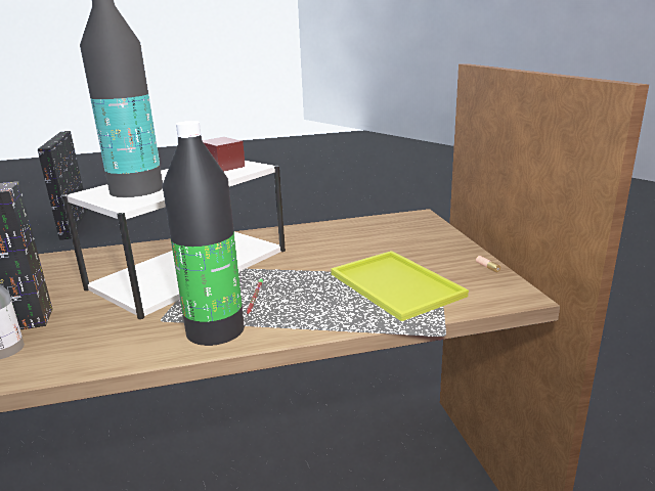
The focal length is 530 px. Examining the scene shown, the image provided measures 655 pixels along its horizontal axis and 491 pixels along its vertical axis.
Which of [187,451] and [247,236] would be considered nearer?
[247,236]

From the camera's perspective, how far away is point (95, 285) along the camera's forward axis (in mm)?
936

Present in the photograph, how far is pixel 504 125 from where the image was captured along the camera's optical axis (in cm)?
104.0

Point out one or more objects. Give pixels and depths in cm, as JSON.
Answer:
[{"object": "tray", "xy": [399, 284], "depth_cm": 91.5}, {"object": "block", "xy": [226, 152], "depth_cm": 98.2}]

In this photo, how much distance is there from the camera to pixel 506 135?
1037 millimetres

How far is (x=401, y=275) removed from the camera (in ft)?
3.111

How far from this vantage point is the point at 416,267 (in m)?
0.965

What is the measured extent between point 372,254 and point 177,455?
0.791 m

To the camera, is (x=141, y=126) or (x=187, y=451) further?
(x=187, y=451)

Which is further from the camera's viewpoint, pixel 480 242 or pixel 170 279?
pixel 480 242

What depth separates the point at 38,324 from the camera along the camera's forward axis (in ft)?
2.715

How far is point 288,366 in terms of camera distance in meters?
1.732

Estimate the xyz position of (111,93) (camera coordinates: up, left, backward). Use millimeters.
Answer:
(228, 325, -792)

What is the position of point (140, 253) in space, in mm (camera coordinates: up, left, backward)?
(-16, 388, -1097)

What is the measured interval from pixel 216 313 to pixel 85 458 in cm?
92.1

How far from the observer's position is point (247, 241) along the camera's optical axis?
1105mm

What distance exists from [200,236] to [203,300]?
0.311ft

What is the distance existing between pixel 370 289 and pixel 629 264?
6.300ft
